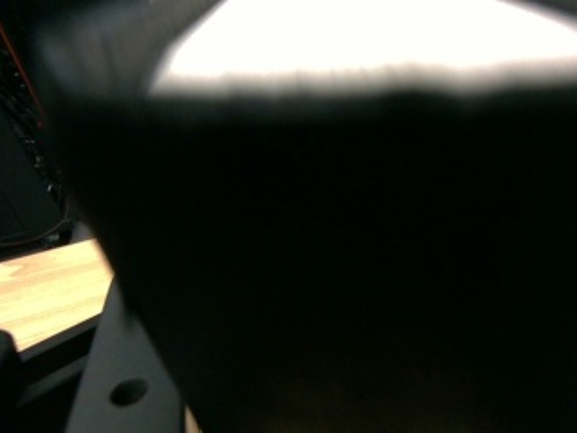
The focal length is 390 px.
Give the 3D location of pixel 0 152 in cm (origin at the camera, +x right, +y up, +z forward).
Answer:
(-90.9, 20.3, 129.9)

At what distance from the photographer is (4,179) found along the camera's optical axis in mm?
1320

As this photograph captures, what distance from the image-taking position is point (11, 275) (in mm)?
350

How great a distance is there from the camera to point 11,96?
56.31 inches

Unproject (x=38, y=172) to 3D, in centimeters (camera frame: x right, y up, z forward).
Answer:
(-85.3, 15.1, 139.6)

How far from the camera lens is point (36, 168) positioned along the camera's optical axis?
1.398 meters

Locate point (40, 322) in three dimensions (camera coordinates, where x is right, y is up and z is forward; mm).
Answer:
(-182, -78, 299)

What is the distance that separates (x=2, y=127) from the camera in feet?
4.230

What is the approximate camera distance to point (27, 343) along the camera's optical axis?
28.3cm

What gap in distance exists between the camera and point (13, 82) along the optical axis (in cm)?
150.0

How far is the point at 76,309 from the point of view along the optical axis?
306mm

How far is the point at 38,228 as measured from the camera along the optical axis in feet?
4.635

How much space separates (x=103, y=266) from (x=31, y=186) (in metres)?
1.257
